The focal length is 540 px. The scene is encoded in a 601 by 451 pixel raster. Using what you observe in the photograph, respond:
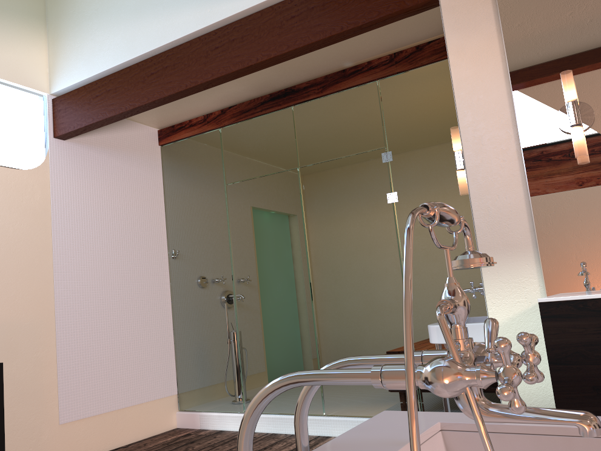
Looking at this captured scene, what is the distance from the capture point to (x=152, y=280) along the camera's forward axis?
4336 millimetres

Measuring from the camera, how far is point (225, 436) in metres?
3.87

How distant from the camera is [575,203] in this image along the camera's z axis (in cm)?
203

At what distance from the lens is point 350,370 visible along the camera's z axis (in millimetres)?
693

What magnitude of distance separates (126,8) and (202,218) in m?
1.62

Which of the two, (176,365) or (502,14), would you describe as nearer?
(502,14)

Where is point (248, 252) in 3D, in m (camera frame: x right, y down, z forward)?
(-0.40, 0.20, 4.10)

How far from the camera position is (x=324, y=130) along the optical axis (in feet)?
12.7

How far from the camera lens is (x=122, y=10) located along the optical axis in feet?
11.7

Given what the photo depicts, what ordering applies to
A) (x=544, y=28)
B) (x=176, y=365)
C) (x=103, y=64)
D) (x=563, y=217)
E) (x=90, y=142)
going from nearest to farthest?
(x=563, y=217), (x=544, y=28), (x=103, y=64), (x=90, y=142), (x=176, y=365)

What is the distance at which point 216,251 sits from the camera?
426cm

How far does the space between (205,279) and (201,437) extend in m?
1.20

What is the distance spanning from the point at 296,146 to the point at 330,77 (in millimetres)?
542

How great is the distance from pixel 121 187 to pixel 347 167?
5.92ft

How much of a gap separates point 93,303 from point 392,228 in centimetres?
216

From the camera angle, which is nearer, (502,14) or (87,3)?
(502,14)

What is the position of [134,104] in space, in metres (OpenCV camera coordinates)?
(-1.04, -0.76, 3.41)

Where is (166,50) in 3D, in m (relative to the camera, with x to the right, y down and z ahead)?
(-0.83, -1.09, 3.39)

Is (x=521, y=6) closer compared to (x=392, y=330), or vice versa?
(x=521, y=6)

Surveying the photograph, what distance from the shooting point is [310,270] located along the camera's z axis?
3808mm

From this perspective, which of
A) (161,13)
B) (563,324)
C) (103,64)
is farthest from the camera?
(103,64)

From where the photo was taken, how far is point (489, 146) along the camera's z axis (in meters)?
2.23

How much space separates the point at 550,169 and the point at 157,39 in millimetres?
2432
